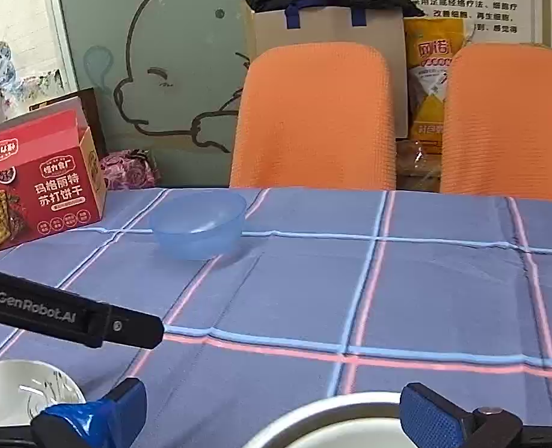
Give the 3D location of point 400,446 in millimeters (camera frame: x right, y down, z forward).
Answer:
(59, 103, 186)

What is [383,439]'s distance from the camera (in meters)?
0.189

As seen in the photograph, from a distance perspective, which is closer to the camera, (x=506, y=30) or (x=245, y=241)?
(x=245, y=241)

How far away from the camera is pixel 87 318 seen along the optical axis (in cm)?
17.4

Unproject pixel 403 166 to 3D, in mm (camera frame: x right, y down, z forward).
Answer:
(333, -158, 1150)

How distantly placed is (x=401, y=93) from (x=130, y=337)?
1.115 m

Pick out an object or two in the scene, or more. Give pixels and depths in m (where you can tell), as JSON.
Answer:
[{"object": "red cracker box", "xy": [17, 199], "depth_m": 0.521}, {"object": "metal bowl", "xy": [279, 427]}]

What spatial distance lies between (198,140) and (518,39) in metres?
1.184

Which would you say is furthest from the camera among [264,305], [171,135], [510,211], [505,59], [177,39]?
[171,135]

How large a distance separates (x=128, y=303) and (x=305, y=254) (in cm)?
17.1

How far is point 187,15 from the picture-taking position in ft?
4.820

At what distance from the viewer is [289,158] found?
3.237 ft

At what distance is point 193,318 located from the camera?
0.359m

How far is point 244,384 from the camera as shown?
0.288 m

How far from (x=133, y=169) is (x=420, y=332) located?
1.427 m

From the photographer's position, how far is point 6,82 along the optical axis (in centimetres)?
184.1

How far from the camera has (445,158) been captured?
89.4cm

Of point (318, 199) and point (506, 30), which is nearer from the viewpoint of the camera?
point (318, 199)
